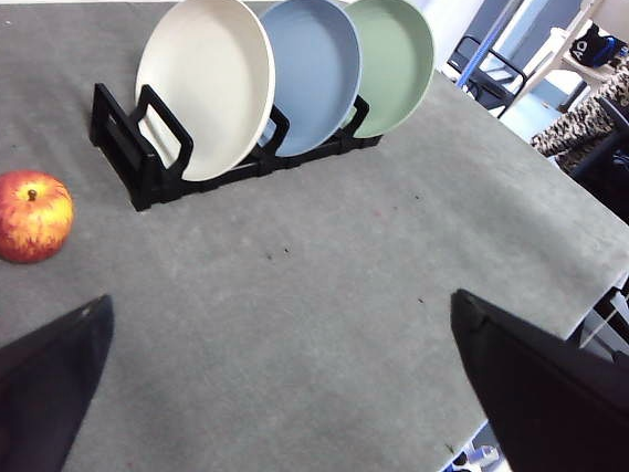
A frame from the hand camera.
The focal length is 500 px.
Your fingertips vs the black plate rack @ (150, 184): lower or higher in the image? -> lower
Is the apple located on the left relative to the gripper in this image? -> yes
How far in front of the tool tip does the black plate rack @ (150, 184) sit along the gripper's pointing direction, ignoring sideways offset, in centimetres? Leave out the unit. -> 37.6
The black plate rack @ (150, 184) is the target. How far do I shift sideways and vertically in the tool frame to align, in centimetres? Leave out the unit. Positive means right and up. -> -13.6, -8.6
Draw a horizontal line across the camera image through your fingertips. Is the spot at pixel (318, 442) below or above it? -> below
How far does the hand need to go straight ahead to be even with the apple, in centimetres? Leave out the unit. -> 27.0
